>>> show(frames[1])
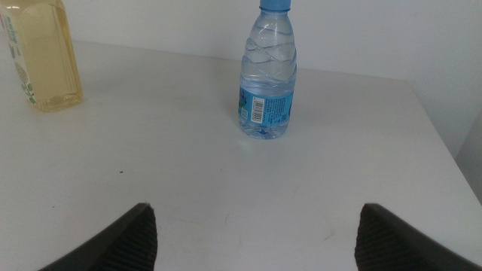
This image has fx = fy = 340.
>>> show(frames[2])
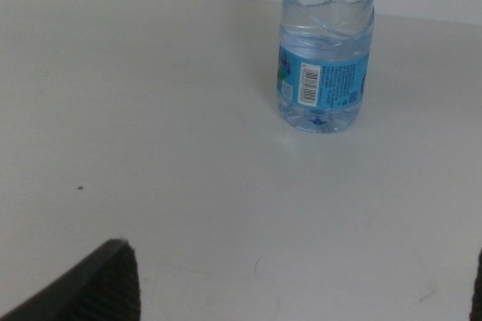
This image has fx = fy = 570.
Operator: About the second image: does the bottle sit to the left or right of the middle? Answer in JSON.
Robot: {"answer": "right"}
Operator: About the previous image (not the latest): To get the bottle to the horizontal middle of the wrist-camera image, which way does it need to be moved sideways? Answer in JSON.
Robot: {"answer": "right"}
